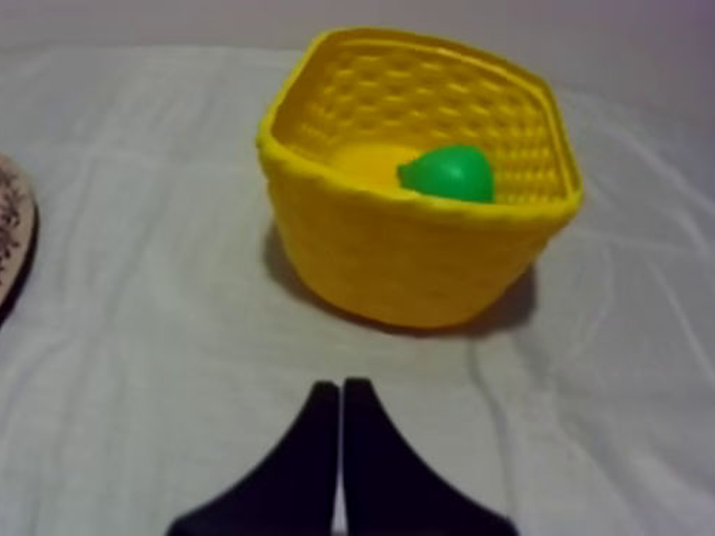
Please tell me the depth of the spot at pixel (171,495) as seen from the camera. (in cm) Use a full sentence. The spot at pixel (171,495) lies at roughly 24 centimetres from the camera.
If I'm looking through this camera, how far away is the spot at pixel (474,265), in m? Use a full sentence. The spot at pixel (474,265) has a depth from the camera of 0.28 metres.
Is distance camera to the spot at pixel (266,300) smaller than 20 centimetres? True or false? False.
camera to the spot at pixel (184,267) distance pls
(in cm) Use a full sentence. Seen from the camera, the spot at pixel (184,267) lies at a depth of 34 centimetres.
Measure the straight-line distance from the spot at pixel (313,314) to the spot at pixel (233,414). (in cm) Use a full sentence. Taking depth into account, the spot at pixel (313,314) and the spot at pixel (233,414) are 8 centimetres apart.
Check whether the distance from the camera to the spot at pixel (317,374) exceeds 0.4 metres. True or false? False.
